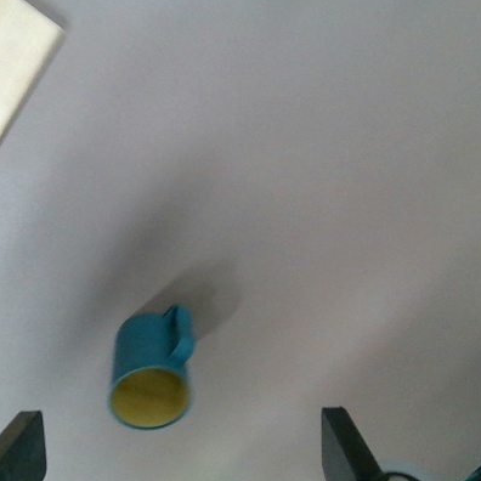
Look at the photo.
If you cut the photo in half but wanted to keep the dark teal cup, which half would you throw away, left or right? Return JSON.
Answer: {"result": "right"}
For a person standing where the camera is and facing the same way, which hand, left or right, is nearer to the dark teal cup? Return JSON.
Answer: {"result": "left"}
